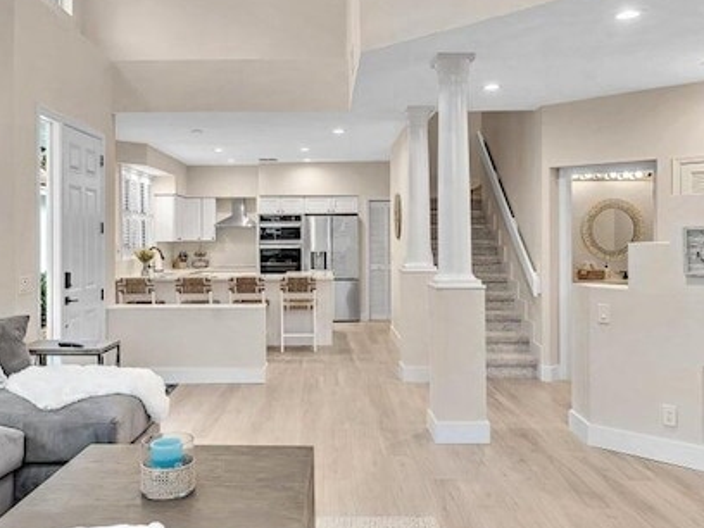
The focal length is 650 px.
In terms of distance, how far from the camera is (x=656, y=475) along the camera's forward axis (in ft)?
13.3

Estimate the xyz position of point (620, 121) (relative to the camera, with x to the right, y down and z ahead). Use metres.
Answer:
(2.47, -1.32, 6.09)

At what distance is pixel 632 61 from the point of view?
4.82 m

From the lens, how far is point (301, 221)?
1102cm

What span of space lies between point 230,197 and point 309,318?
13.0 ft

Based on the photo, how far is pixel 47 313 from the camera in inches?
212

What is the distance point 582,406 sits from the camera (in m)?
4.79

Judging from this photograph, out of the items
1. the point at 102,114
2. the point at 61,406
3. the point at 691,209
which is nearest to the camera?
the point at 61,406

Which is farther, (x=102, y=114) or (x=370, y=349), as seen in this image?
(x=370, y=349)

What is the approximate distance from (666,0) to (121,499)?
3563mm

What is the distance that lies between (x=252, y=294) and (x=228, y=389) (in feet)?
6.27

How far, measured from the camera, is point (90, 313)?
6069 millimetres

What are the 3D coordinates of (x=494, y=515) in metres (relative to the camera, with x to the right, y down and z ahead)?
(0.73, 1.30, 3.43)

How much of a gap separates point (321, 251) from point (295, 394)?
5.15 m

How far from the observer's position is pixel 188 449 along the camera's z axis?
2220 mm

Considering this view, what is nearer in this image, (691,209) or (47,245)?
(691,209)

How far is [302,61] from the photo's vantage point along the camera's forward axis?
23.3 ft

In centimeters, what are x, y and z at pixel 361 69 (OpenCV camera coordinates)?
(7, -148, 494)

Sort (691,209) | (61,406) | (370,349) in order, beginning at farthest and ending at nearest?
(370,349)
(691,209)
(61,406)

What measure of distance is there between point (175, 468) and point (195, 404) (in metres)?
3.54

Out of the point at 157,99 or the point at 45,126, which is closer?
the point at 45,126

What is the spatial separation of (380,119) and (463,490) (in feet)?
15.1

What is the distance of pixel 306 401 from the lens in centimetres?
577
